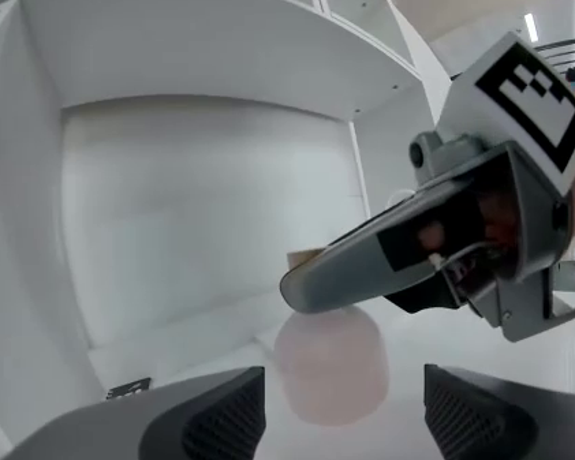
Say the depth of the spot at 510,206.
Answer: 7.6cm.
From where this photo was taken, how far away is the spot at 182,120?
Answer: 41.7cm.
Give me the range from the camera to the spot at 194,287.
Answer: 38.5cm.
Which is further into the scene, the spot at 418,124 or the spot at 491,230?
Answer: The spot at 418,124.
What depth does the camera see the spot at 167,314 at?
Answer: 35.4cm.
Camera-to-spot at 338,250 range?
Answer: 10.5cm.
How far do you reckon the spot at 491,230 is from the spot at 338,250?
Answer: 9.2cm.
